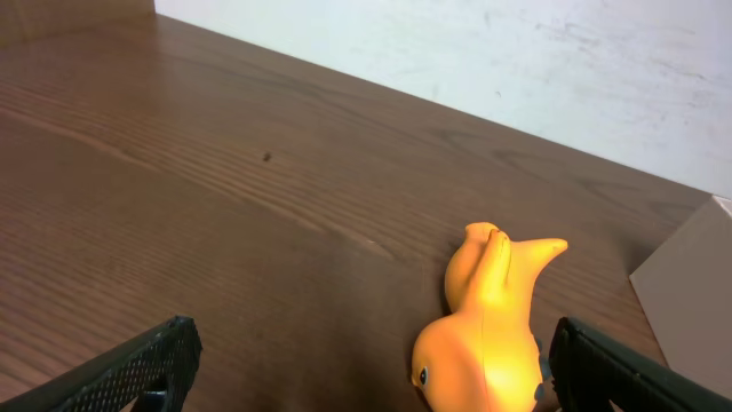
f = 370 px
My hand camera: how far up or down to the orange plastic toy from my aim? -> 8.3 centimetres down
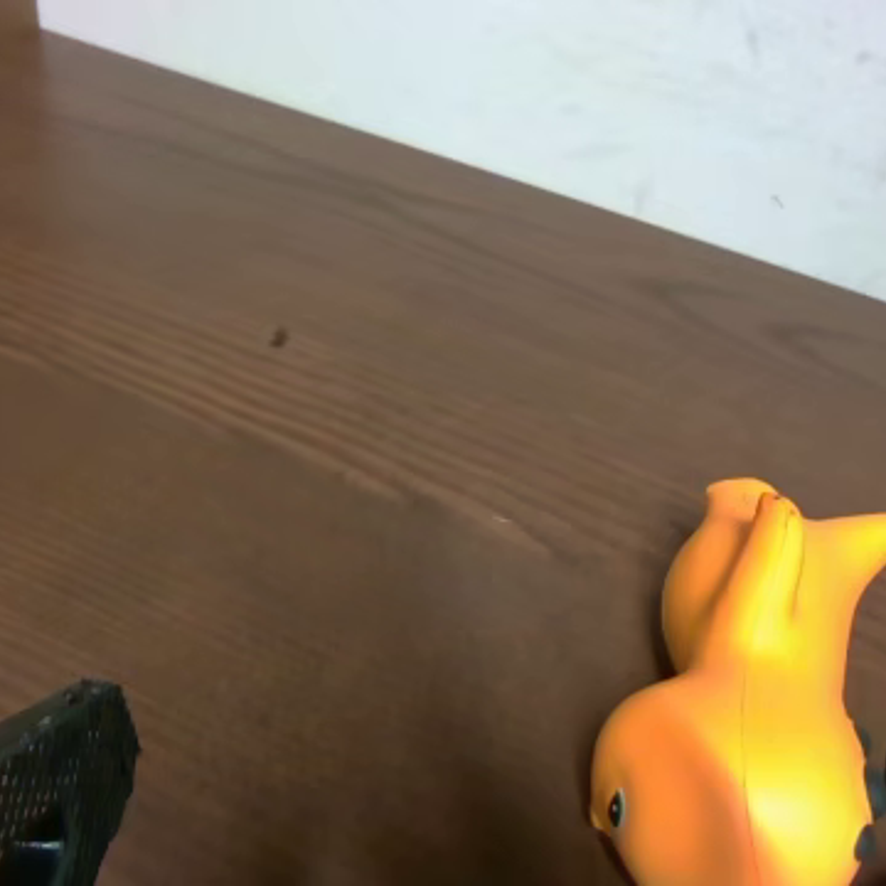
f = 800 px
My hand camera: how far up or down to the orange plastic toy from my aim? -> 8.3 centimetres down
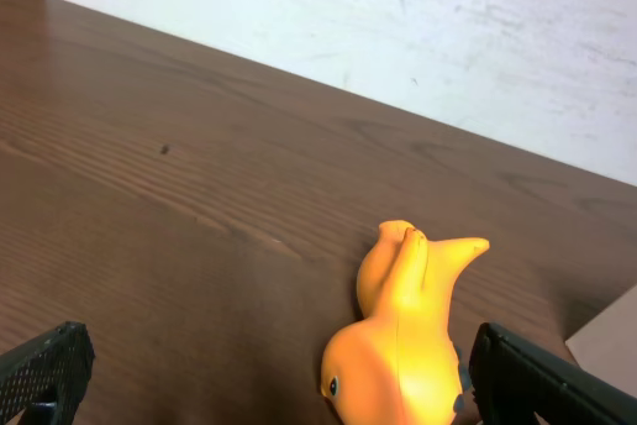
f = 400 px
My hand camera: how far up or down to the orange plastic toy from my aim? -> 8.3 centimetres down
